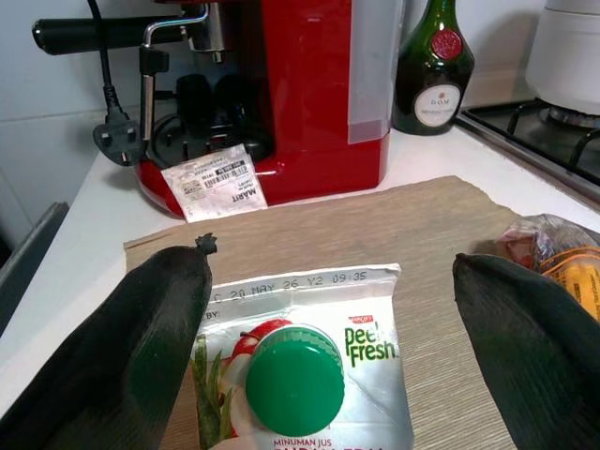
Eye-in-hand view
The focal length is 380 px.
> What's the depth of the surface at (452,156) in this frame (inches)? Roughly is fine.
18
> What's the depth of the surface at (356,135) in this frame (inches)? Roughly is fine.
14
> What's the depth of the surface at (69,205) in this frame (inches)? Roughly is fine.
22
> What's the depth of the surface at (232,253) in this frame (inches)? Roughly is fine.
12
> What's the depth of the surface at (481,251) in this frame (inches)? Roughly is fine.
12
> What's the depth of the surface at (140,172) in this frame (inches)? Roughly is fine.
15
